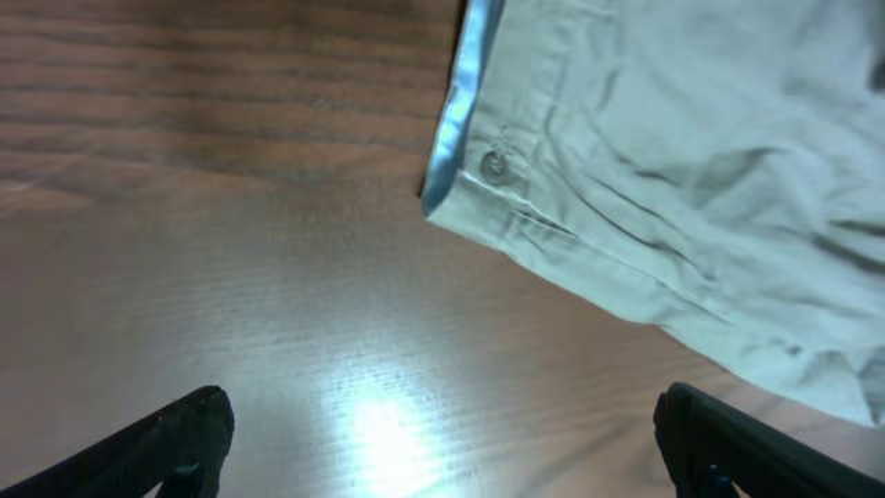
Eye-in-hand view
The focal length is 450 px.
From the wrist cam's point of view, where is the button near <492, 168> relative to the gripper's aim, horizontally and vertically?
(A) 1 inch to the left and 0 inches up
(B) 1 inch to the right and 0 inches up
=> (B) 1 inch to the right and 0 inches up
find the forward offset of the button near <492, 168> from the fingertips along the tool axis
(A) 7 inches
(B) 22 inches
(C) 15 inches
(D) 10 inches
=> (A) 7 inches
